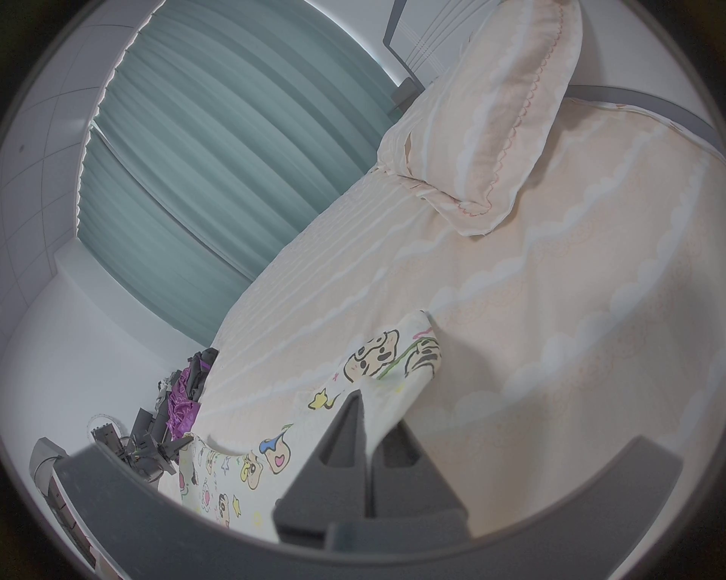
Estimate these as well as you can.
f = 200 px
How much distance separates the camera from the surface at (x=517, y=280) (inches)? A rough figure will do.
4
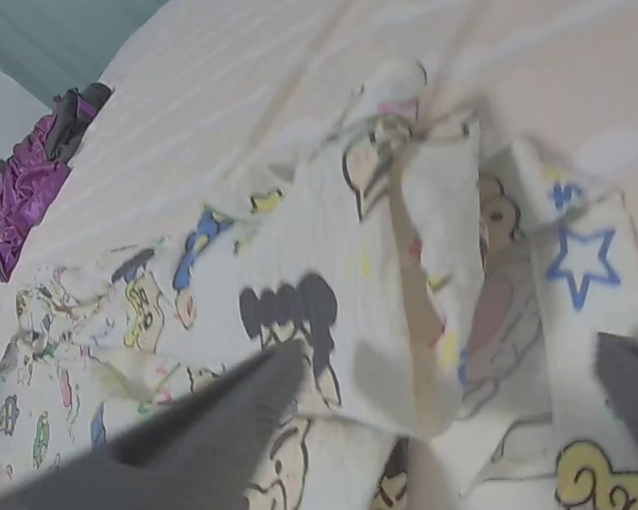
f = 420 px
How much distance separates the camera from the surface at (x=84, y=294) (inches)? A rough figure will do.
15
